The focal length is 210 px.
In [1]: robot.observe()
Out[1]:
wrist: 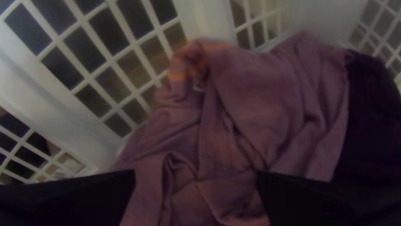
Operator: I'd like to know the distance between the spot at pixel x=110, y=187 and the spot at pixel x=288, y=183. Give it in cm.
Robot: 7.3 centimeters
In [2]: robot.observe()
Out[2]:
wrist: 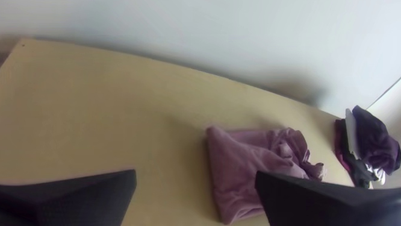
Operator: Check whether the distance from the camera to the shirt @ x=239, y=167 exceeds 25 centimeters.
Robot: yes
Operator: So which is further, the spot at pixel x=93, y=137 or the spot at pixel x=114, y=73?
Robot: the spot at pixel x=114, y=73
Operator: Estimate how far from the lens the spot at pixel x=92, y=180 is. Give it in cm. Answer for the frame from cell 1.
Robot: 6.7 centimeters
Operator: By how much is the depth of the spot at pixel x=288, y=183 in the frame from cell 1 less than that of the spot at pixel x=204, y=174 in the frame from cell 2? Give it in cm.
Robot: 27.9 centimeters
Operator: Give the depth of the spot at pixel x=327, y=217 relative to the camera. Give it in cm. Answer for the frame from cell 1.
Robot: 5.1 centimeters
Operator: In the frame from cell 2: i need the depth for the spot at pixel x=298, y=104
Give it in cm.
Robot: 63.2 centimeters
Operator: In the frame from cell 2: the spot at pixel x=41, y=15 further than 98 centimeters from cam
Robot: no
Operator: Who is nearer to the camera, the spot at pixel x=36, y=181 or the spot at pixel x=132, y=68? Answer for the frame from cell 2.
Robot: the spot at pixel x=36, y=181
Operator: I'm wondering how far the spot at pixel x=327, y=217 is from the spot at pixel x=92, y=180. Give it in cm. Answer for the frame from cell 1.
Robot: 8.3 centimeters
